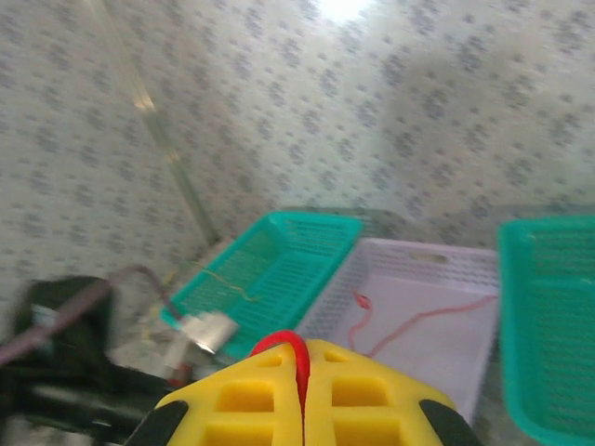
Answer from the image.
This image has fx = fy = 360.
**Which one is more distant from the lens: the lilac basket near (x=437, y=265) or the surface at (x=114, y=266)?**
the surface at (x=114, y=266)

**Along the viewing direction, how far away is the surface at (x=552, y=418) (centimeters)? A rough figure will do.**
42 centimeters

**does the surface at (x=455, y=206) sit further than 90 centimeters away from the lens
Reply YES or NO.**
NO

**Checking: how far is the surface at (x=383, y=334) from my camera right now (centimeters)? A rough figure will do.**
59 centimeters

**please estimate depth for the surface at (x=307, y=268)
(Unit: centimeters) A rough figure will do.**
80 centimeters

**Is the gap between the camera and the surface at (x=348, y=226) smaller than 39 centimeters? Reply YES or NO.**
NO

